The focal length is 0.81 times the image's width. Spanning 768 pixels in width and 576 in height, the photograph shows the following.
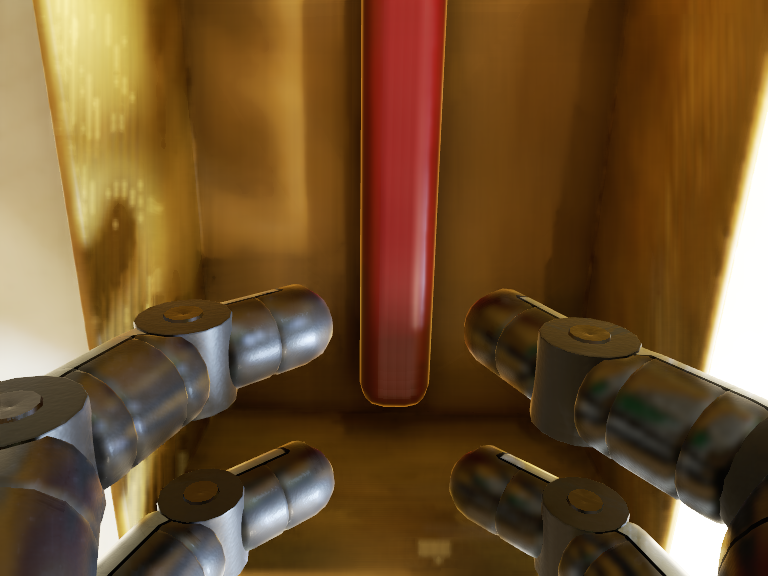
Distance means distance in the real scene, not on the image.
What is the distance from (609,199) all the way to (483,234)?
35 mm

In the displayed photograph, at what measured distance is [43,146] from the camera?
0.176 metres

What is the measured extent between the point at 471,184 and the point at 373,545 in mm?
97

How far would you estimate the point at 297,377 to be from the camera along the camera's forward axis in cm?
19.7

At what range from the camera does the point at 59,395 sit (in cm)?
8.0

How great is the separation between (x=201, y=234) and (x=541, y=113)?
0.331 feet

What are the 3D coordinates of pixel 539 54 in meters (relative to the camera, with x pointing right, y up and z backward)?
(0.040, 0.061, -0.163)

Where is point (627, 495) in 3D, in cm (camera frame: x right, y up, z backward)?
(5.9, -5.1, -15.3)

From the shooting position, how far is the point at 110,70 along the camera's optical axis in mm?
121

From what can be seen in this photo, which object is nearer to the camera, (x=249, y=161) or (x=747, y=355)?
(x=249, y=161)

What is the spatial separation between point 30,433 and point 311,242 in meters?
0.115

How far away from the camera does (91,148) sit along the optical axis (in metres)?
0.114

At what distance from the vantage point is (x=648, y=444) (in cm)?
8.6

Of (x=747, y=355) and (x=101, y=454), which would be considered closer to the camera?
(x=101, y=454)

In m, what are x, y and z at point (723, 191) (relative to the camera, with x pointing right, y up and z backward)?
(0.060, 0.017, -0.112)

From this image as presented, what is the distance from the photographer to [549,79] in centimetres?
16.6

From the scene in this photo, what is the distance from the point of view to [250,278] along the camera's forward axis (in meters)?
0.186

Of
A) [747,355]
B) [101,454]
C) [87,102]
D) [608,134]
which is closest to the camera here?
[101,454]

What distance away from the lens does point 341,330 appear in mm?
191

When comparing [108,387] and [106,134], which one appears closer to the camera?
[108,387]

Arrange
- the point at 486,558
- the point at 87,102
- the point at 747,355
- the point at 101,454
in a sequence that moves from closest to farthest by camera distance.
the point at 101,454, the point at 87,102, the point at 486,558, the point at 747,355

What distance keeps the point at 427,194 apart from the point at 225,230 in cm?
6.2
